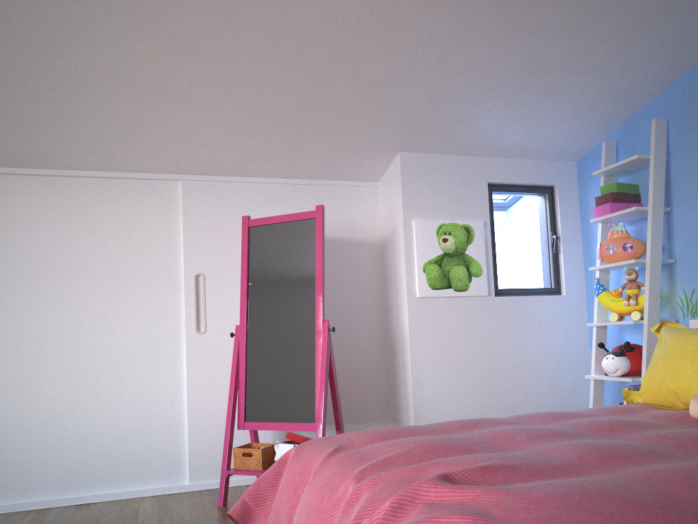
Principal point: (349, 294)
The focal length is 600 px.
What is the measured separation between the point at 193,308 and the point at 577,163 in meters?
2.52

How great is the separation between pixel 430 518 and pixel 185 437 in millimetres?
2448

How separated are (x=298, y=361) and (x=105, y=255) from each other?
124 centimetres

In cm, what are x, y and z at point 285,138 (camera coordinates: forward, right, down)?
(319, -33, -83)

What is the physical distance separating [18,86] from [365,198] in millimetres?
1945

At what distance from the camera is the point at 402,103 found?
3.00 m

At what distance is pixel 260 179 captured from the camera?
3555mm

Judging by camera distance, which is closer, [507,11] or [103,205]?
[507,11]

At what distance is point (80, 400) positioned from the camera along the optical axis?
3192 mm

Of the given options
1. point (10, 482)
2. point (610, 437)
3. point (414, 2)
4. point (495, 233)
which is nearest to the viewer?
point (610, 437)

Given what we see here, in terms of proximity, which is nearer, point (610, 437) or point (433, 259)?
point (610, 437)

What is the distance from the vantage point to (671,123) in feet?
10.2

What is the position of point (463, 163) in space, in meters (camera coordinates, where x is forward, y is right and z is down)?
(3.58, 0.68, -0.78)

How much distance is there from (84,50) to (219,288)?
143 centimetres

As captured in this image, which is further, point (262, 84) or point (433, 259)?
point (433, 259)

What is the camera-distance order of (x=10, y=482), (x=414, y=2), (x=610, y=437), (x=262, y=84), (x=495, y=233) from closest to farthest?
(x=610, y=437) < (x=414, y=2) < (x=262, y=84) < (x=10, y=482) < (x=495, y=233)

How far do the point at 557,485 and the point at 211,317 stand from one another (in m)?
2.50

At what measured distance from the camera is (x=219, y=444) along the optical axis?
3.37m

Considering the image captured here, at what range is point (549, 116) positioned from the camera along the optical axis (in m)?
3.27

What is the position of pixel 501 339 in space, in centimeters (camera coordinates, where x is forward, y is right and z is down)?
(355, 90, 26)

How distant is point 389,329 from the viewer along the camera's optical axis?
12.0 ft

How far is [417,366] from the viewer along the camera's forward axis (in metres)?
3.38

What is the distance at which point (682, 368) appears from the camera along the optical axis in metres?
2.24
